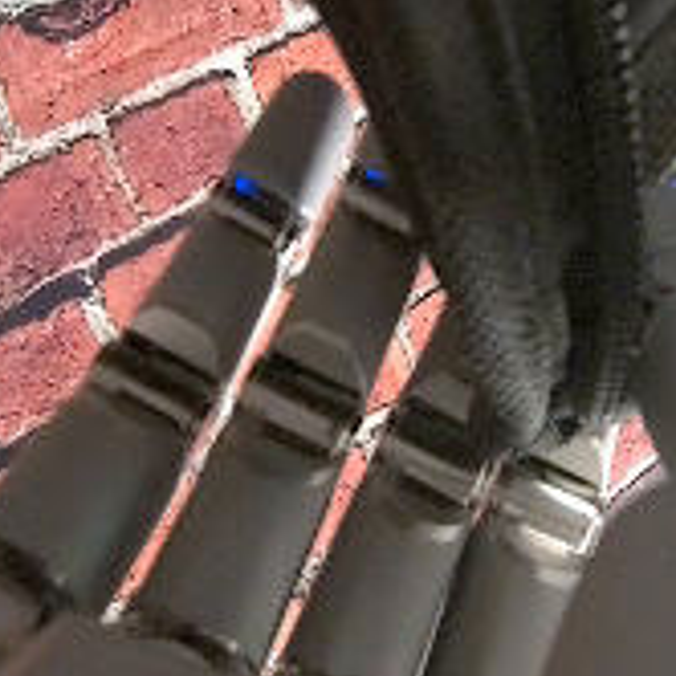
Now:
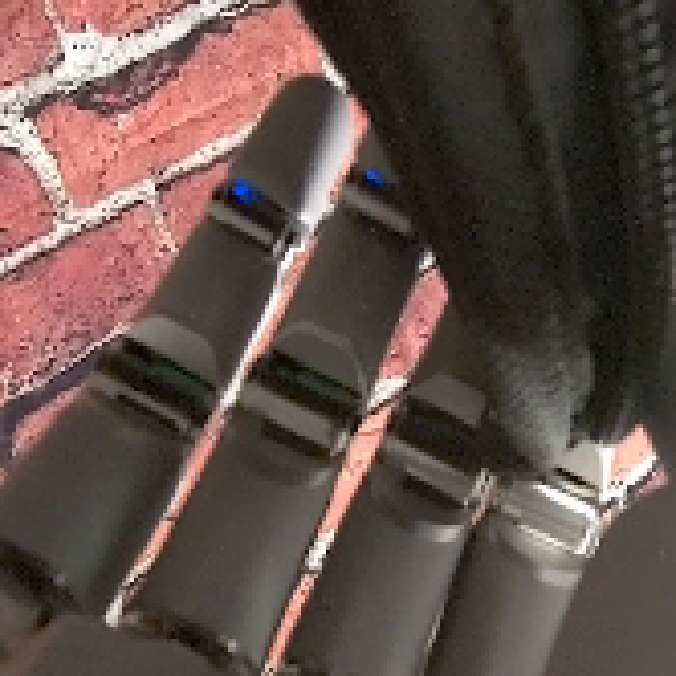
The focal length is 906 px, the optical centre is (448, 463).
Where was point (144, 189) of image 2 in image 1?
[95, 122]
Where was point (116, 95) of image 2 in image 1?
[65, 22]
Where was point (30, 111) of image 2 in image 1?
out of view
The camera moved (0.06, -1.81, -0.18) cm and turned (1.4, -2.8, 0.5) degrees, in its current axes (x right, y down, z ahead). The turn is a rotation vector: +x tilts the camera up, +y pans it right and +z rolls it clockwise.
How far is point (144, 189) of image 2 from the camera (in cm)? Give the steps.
Same point in image 1: (95, 122)
Lens distortion: small, but non-square pixels can throw off triangulation
Depth ≈ 55.2 cm
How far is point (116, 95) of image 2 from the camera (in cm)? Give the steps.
Same point in image 1: (65, 22)
Lens distortion: small, but non-square pixels can throw off triangulation
Depth ≈ 52.7 cm
